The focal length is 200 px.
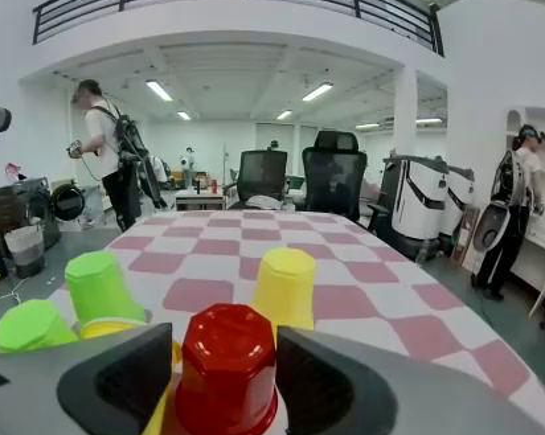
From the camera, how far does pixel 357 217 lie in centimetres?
166.8

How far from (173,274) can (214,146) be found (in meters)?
5.266

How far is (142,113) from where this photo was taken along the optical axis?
13.761 feet

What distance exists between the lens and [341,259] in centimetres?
35.2

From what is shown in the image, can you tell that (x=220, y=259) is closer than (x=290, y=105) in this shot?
Yes

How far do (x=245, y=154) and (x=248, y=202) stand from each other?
1.717 feet

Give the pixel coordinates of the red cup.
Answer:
[226, 353]

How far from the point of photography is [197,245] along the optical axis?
1.148ft

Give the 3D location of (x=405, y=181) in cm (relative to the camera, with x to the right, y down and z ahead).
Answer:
(145.6, -39.1, 208.1)

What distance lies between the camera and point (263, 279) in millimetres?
166

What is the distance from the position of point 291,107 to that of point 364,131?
7.887 feet

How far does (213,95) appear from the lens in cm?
452.7

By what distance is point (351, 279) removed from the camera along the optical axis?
292 millimetres

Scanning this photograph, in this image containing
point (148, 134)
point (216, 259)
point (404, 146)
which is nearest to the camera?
point (216, 259)

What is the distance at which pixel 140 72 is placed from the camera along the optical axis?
2.678 metres

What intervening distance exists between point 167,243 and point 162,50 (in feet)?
11.251

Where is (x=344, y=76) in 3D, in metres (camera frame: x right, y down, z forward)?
(1.491, -2.692, 3.481)

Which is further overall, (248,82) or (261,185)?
(248,82)
